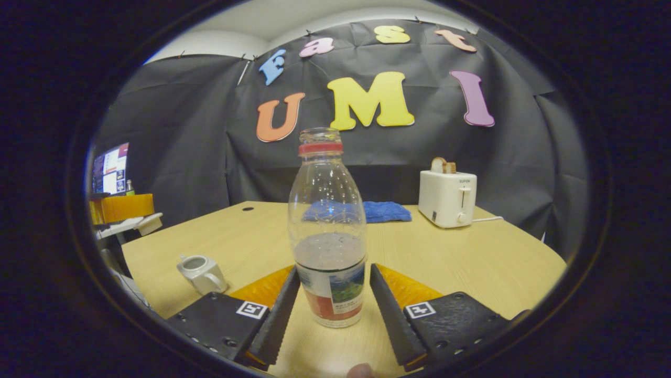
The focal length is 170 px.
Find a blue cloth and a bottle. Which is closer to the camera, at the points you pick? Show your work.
Blue cloth: at (383, 211), depth ≈ 53.2 cm
Bottle: at (327, 217), depth ≈ 10.2 cm
Compare the depths: 10.2 < 53.2
Closer to the camera: bottle
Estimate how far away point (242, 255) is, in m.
0.29
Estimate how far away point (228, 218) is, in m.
0.55
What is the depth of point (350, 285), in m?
0.11
